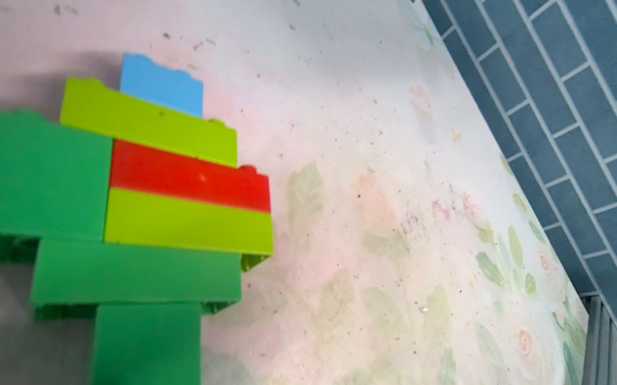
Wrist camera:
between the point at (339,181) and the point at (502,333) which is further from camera the point at (502,333)
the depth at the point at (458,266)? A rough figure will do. 291 millimeters
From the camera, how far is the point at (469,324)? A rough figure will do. 270 millimeters
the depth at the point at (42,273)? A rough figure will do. 112 millimeters
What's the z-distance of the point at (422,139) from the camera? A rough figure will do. 338 millimeters
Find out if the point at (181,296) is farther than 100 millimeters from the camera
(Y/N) Y
